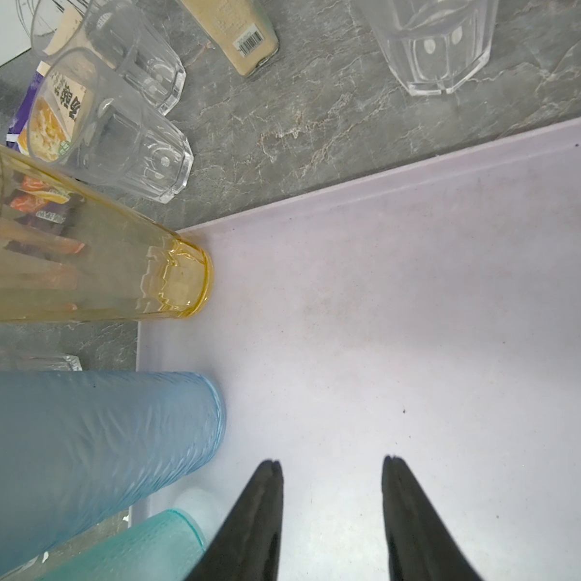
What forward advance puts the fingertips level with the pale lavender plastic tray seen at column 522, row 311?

86 millimeters.

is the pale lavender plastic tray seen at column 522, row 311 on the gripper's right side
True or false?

true

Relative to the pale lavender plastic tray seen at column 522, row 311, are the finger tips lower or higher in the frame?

Lower.

